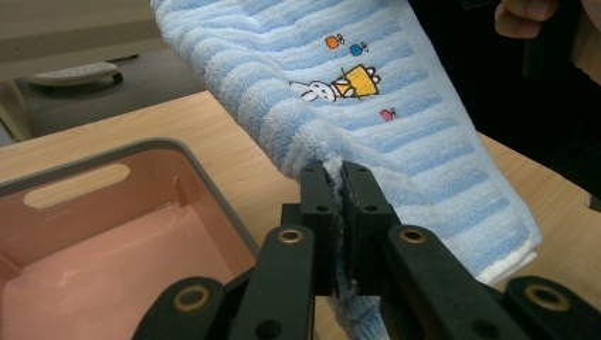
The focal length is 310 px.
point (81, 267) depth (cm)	29.1
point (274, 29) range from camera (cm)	19.9
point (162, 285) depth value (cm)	28.2
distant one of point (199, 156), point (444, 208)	point (199, 156)
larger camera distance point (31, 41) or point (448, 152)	point (31, 41)
